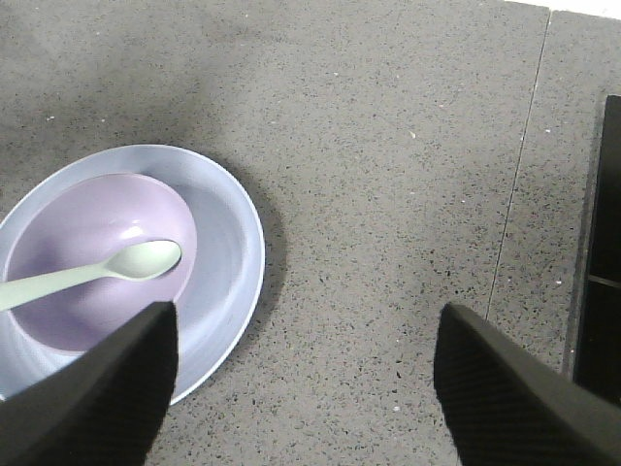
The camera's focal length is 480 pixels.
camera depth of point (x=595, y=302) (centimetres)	33.2
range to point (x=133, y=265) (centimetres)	36.5
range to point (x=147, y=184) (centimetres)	36.3
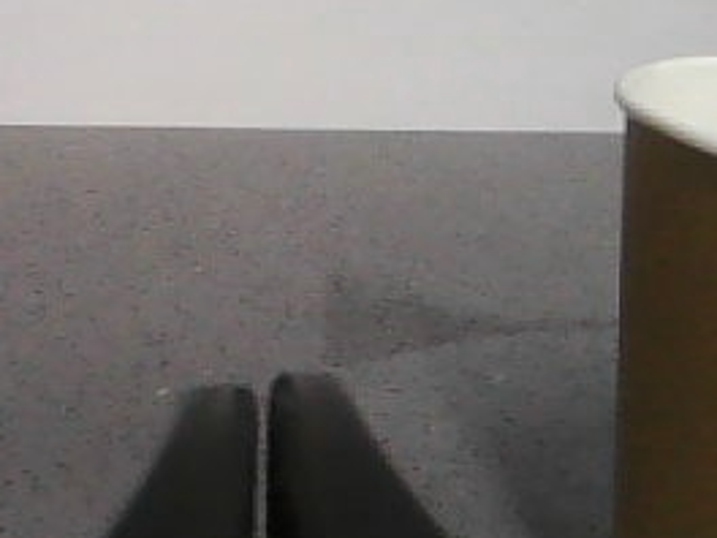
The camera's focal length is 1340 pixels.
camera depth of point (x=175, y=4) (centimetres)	64.5
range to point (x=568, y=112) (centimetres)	69.9
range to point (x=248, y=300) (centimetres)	46.7
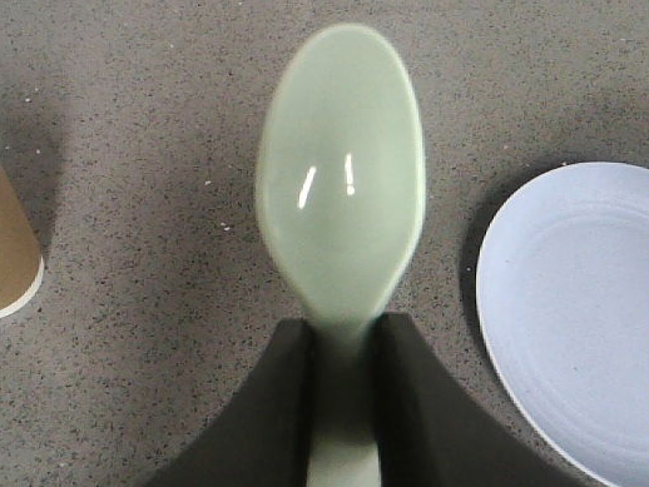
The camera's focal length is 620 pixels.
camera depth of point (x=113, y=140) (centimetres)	43.8
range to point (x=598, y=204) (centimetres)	43.9
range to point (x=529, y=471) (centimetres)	7.0
